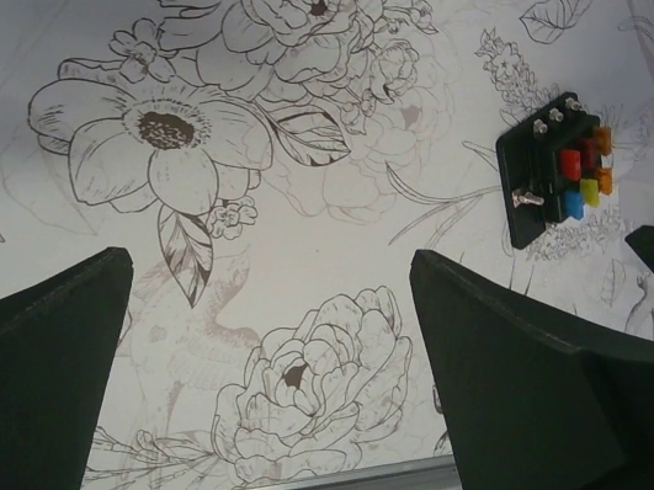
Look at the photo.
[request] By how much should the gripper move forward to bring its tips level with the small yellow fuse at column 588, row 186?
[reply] 115mm
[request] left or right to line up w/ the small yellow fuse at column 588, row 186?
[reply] right
